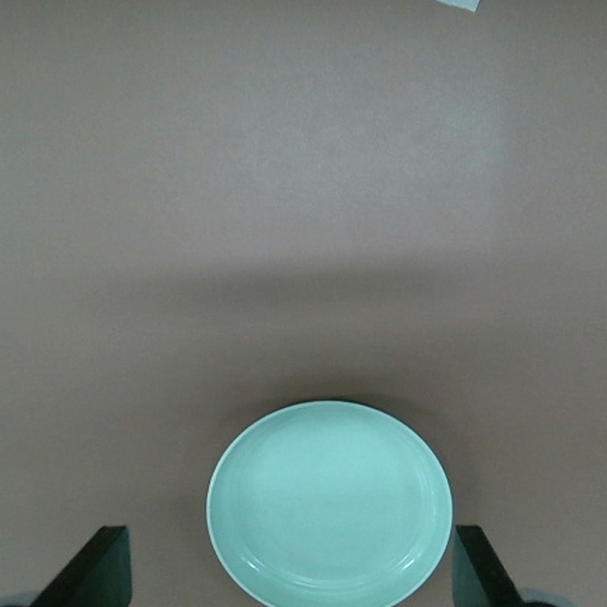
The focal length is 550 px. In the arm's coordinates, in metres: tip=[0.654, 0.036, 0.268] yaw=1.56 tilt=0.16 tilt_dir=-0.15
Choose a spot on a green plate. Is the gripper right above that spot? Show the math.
Green plate: at (329, 508)
Spot straight below the gripper: (321, 324)
Error right in the image ~ 0.004 m
Error up in the image ~ -0.158 m
Image right, in the arm's axes = (cos(yaw), sin(yaw)) = (cos(1.56), sin(1.56)) = (0.011, 1.000)
Image up, in the arm's axes = (-sin(yaw), cos(yaw)) = (-1.000, 0.011)
Move = error right * image right + error up * image up = 0.004 * (0.011, 1.000) + (-0.158) * (-1.000, 0.011) = (0.158, 0.002) m
Goal = tip + move = (0.654, 0.036) + (0.158, 0.002) = (0.812, 0.038) m
Length of the move = sqrt(0.158**2 + 0.002**2) = 0.158 m
Lined up (within 0.02 m)? 0.158 >= 0.02, so no
